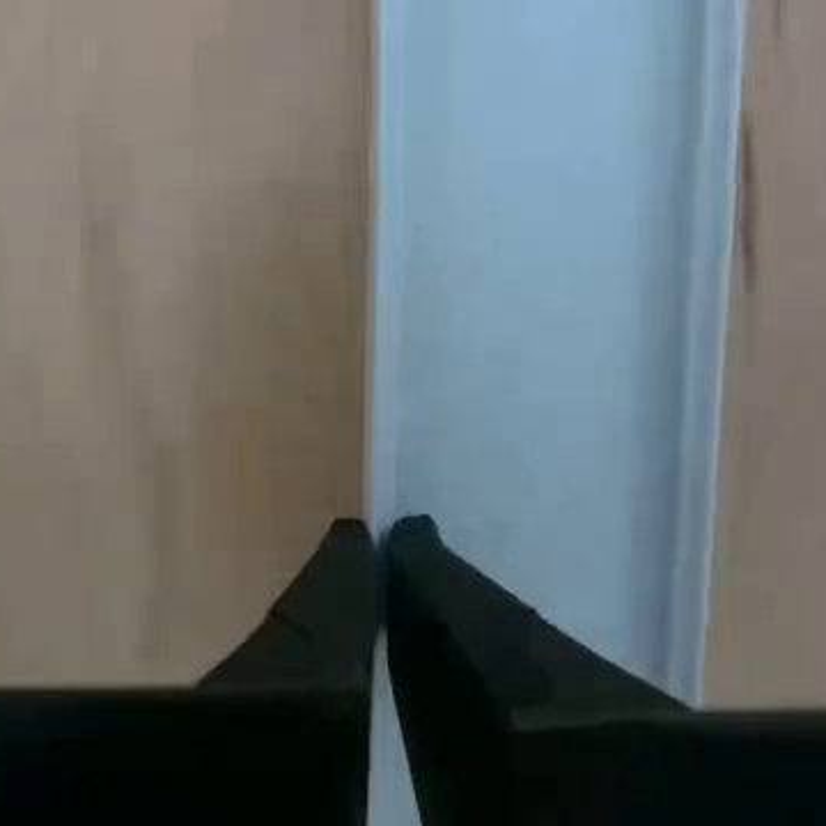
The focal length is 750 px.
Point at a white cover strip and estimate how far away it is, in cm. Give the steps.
Pixel: (542, 299)
Edge pixels: (374, 344), (722, 352)
Size in the image = sqrt((722 - 374)**2 + (352 - 344)**2) = 348 px
Physical size ~ 5.9 cm
Distance = focal length * physical size / size in the image = 750 * 5.9 / 348 = 12.7 cm
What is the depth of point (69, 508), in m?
0.123
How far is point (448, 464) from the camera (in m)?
0.125
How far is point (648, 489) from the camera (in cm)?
12.7
